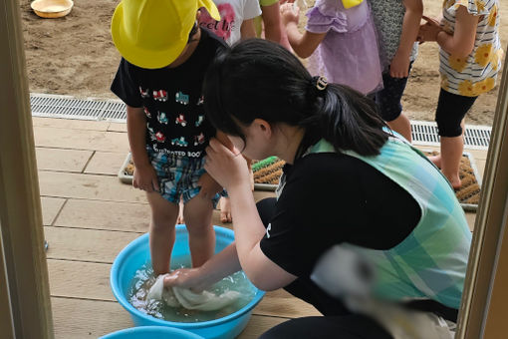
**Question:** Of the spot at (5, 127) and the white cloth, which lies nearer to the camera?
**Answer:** the spot at (5, 127)

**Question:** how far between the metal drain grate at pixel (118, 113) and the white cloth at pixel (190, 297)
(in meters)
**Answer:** approx. 1.32 meters

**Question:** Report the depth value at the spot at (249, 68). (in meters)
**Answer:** approx. 2.31 meters

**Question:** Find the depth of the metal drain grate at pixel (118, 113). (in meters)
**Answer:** approx. 4.06 meters

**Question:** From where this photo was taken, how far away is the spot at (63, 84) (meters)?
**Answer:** approx. 4.41 meters

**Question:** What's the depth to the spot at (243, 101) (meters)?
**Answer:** approx. 2.32 meters

